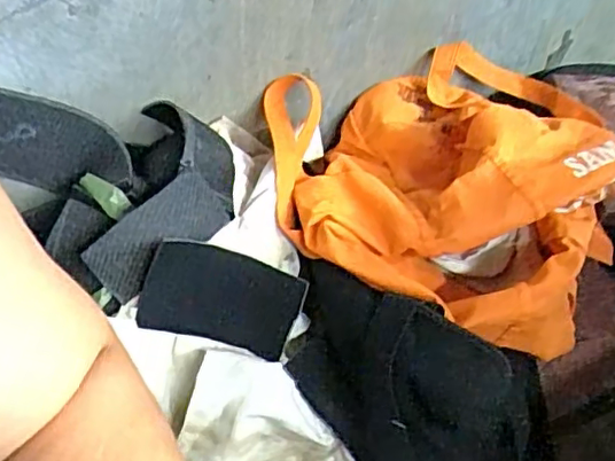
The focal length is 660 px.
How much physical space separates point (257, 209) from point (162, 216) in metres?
0.083

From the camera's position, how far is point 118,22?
477 millimetres

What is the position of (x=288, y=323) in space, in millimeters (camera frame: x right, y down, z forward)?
(-14, 69, 487)

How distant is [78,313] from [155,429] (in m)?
0.060

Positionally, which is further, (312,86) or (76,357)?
(312,86)

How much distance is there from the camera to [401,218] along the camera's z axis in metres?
0.531

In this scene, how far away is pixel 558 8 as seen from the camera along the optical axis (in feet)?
2.383

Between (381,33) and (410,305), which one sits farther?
(381,33)

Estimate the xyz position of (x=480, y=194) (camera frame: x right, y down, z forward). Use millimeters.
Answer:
(134, -28, 521)

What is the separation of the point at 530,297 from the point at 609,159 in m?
0.159

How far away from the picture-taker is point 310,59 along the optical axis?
23.28 inches

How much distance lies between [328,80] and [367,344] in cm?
26.6

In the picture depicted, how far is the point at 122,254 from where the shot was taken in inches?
18.53

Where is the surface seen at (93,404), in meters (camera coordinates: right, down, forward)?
(-0.089, 0.073, 0.274)

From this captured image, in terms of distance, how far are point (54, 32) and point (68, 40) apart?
0.012 metres

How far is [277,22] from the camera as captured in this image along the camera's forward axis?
548 millimetres

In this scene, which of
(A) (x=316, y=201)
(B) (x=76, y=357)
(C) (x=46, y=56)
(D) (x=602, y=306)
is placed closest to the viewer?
(B) (x=76, y=357)

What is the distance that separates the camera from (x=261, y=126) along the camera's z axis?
61.6 cm

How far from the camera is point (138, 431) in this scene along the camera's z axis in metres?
0.271

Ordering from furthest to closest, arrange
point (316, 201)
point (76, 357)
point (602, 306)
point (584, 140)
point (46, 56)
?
point (602, 306) → point (584, 140) → point (316, 201) → point (46, 56) → point (76, 357)

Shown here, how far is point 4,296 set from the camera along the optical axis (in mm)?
238

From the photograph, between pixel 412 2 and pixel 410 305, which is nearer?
pixel 410 305

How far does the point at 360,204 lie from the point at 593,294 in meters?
0.278
